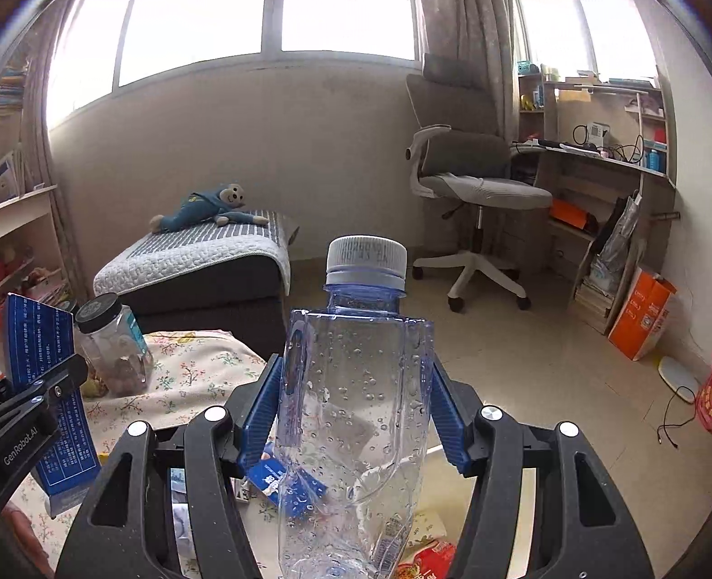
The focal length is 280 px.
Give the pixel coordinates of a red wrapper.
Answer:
(423, 566)

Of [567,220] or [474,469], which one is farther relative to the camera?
[567,220]

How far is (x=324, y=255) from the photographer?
4.414ft

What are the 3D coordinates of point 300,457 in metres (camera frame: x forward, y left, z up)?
(0.085, 0.020, -0.059)

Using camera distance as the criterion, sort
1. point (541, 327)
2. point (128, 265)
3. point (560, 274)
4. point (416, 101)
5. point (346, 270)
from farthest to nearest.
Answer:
point (560, 274), point (416, 101), point (541, 327), point (128, 265), point (346, 270)

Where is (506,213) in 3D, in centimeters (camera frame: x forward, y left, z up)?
(130.3, -79.9, 40.4)

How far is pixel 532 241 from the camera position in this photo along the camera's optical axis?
49.33 inches

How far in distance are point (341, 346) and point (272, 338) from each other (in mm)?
688

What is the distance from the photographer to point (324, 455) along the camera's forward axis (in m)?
0.083

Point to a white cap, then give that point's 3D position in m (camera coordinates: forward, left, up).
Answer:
(367, 259), at (0.104, -0.004, 0.011)

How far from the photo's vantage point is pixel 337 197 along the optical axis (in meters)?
1.242

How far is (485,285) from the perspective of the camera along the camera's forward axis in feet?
4.021

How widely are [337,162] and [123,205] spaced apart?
1026mm

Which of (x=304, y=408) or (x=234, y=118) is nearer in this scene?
(x=304, y=408)

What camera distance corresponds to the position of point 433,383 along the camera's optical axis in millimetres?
97

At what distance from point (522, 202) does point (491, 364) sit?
57.2 cm

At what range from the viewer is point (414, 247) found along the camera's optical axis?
147.4 centimetres

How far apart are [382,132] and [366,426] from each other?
4.363 feet

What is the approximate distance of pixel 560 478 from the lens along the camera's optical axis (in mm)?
45
